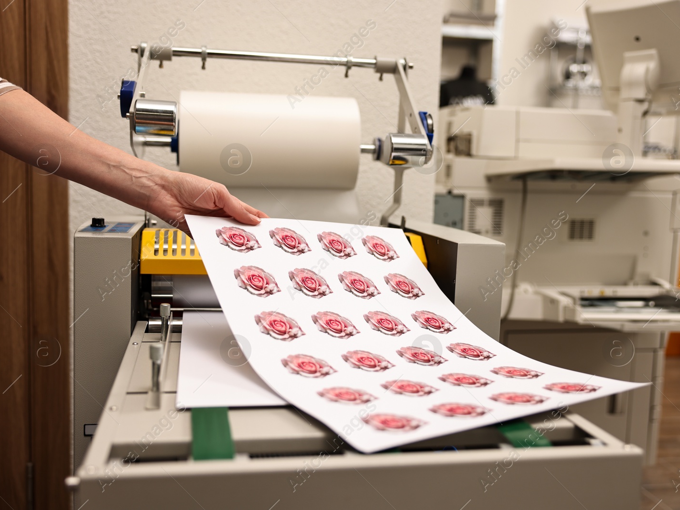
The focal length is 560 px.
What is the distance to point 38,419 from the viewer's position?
1320 millimetres

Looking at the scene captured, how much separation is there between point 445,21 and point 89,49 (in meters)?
2.40

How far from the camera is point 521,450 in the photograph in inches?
19.1

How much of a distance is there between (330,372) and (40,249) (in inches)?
38.0

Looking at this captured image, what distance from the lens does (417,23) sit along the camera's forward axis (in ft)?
4.63

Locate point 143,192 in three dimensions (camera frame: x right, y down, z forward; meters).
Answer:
(-0.29, -0.09, 0.83)

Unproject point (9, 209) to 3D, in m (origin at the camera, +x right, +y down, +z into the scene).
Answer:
(-0.75, -0.10, 1.26)

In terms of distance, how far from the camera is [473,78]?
3164 mm

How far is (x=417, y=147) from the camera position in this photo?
3.34ft

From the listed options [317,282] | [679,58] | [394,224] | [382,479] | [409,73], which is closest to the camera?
[382,479]

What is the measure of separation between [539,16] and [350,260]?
3.28m

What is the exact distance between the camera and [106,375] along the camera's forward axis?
0.76 m

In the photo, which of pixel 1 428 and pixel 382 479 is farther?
pixel 1 428

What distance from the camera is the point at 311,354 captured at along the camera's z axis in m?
0.64

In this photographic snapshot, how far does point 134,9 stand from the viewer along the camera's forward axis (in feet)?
4.16

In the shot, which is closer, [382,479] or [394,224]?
[382,479]

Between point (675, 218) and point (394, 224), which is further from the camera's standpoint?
point (675, 218)

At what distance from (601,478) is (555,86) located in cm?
351

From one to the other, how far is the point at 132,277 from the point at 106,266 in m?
0.04

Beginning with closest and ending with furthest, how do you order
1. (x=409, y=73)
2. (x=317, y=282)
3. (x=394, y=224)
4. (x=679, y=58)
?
(x=317, y=282) < (x=394, y=224) < (x=409, y=73) < (x=679, y=58)

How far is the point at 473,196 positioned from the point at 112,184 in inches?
50.4

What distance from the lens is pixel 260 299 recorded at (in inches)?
28.1

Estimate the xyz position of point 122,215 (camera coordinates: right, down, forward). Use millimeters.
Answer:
(-501, -90, 1292)
